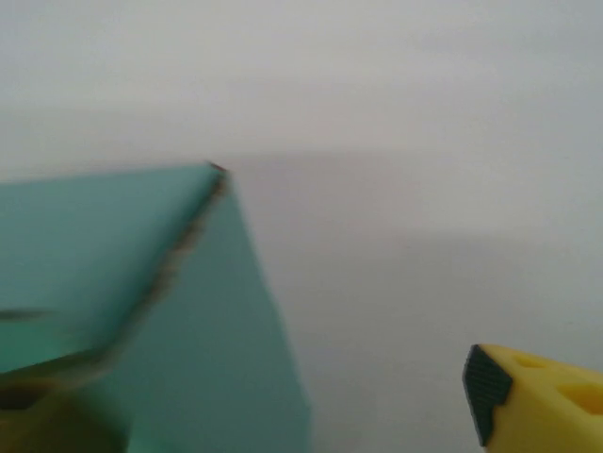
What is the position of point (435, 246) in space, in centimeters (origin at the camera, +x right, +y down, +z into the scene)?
(6.1, 1.0, 16.9)

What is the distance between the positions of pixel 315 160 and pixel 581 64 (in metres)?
0.162

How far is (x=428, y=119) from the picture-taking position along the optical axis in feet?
0.660

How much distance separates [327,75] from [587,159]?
146 mm

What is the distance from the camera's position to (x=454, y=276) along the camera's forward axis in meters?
0.162

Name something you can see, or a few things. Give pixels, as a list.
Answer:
- paper box (188, 321)

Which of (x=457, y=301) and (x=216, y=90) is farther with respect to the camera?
(x=216, y=90)

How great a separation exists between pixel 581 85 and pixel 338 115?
0.439 feet

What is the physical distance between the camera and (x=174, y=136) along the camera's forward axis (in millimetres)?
216

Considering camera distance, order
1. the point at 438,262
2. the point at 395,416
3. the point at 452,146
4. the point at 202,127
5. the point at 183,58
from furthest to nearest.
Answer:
the point at 183,58 > the point at 202,127 > the point at 452,146 > the point at 438,262 > the point at 395,416

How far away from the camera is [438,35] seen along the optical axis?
0.752 feet

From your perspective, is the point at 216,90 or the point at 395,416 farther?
the point at 216,90

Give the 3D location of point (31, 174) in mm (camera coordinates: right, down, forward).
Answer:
(-161, -31, 216)

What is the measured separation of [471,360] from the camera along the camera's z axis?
9.3 centimetres

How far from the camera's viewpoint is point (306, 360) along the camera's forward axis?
0.504 ft

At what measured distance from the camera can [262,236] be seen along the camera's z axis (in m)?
0.181

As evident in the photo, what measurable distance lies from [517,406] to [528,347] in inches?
3.45

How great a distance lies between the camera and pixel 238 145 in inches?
8.19
